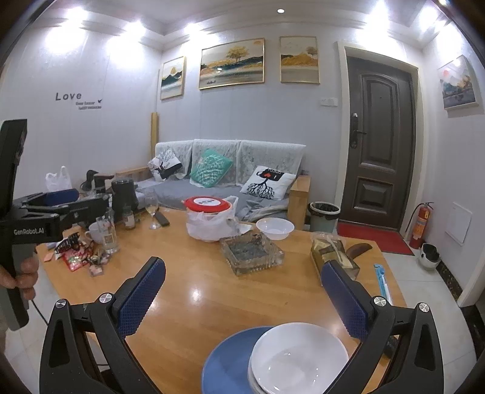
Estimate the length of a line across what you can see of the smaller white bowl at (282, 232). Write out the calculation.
Actual size: about 13.8 cm
Edge pixels: (257, 227), (293, 230)
Size in pixels = sqrt((293 - 257)^2 + (230 - 227)^2) = 36 px
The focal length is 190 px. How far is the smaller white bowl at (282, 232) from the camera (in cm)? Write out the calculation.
Distance = focal length * actual size / size in pixels = 190 * 13.8 / 36 = 72.8 cm
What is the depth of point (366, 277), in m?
0.434
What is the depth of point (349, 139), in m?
1.687
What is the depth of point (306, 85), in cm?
151.2
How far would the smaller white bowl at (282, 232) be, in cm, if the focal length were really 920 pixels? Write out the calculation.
Distance = focal length * actual size / size in pixels = 920 * 13.8 / 36 = 352.7 cm
